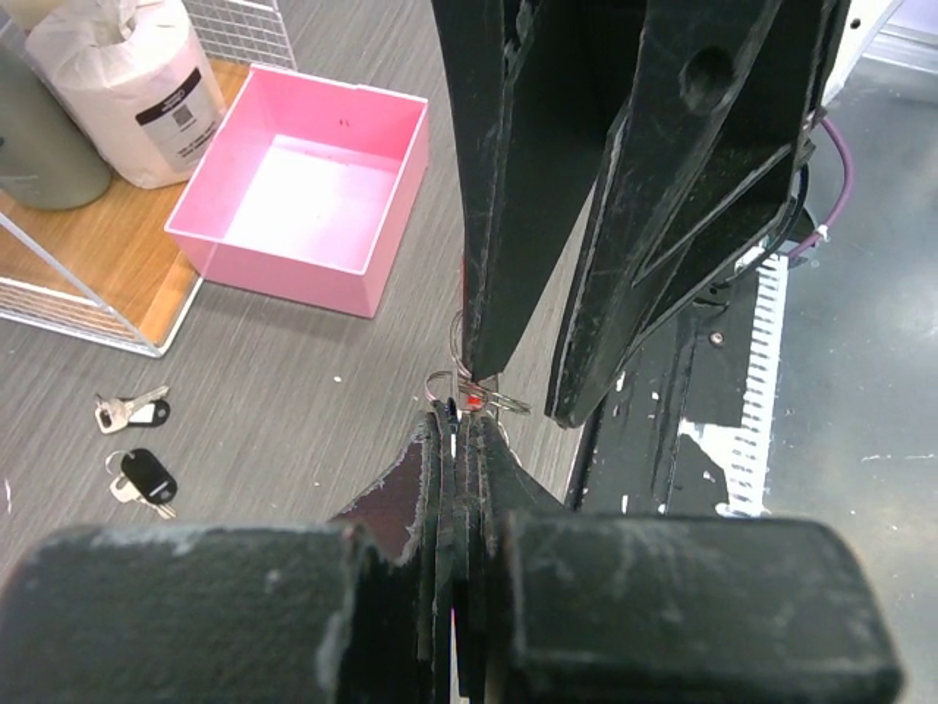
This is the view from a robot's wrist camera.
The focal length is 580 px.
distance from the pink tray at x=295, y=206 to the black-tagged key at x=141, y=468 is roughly 0.243 meters
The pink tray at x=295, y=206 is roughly 0.161 meters across.
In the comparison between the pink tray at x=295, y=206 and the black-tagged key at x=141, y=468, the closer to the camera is the black-tagged key.
